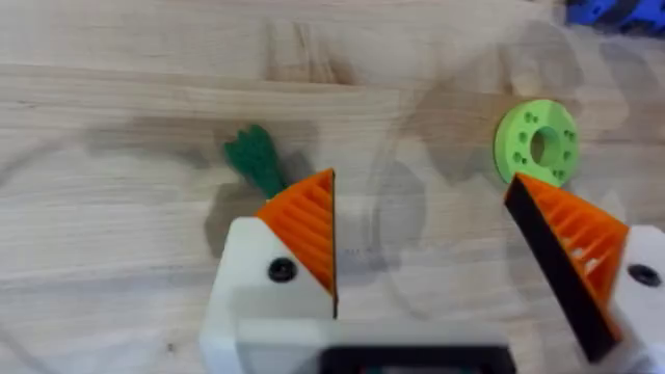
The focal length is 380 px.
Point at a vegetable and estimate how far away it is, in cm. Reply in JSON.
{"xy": [256, 161], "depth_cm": 29.3}
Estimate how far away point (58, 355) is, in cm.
25.8
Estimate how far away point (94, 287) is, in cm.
26.5
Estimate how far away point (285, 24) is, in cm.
31.4
